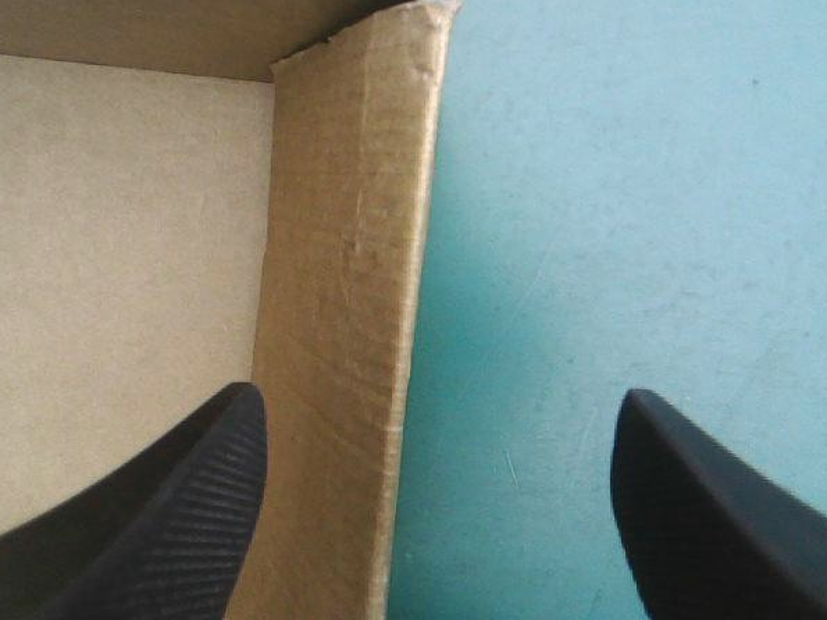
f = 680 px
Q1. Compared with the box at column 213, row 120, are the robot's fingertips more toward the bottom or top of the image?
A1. bottom

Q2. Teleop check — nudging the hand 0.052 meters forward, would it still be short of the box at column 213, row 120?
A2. yes

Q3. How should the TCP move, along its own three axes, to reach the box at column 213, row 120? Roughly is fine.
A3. 0.07 meters left, 0.03 meters up, 0.13 meters forward

